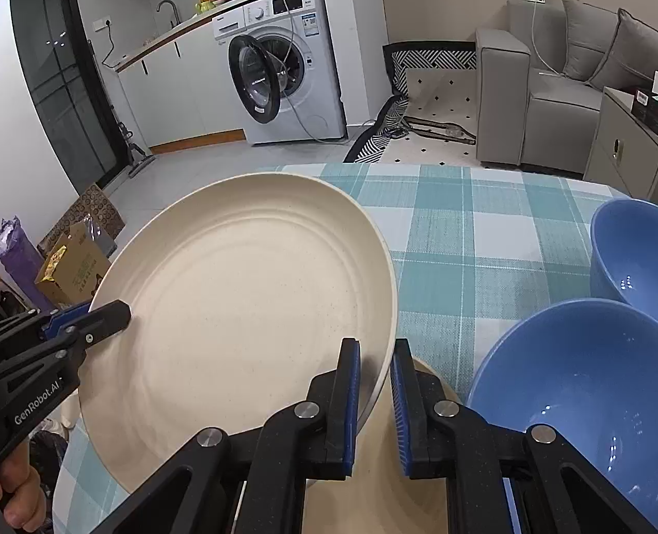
[request] How far is the point at x=478, y=31 from where the picture was taken?
[reply] About 110.6 centimeters
[request] What distance separates the point at x=313, y=61 from the point at x=519, y=116?
[reply] About 94.9 centimeters
[request] Which has the larger distance to the camera, the point at x=313, y=61 or the point at x=190, y=498?
[reply] The point at x=313, y=61
[request] Distance of the point at x=109, y=285 from camera < 8.3 centimeters? Answer yes or no.
[reply] No
[request] Depth comparison between the point at x=519, y=116 and the point at x=604, y=440: which is farther?
[reply] The point at x=519, y=116
[request] The point at x=525, y=295 — depth?
[reply] About 25.8 centimeters
[request] Straight-line distance, the point at x=604, y=440 to the point at x=525, y=295?
[reply] About 16.0 centimeters
[request] What's the straight distance from the point at x=478, y=31 over to the point at x=109, y=285?
[reply] About 172.4 centimeters
